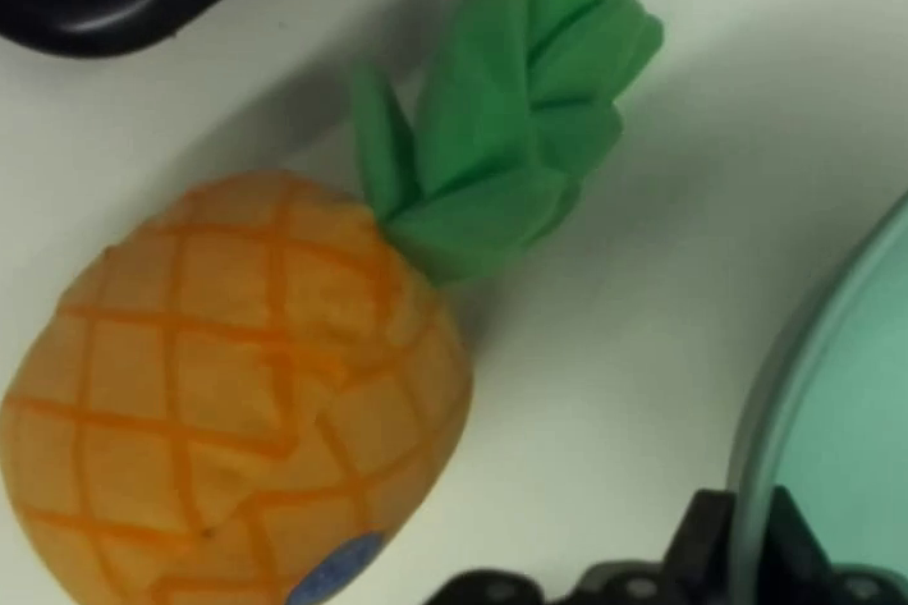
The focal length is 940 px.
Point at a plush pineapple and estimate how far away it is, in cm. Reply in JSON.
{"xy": [234, 407], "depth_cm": 16.2}
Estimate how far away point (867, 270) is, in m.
0.134
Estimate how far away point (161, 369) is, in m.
0.163
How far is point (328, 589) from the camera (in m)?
0.188
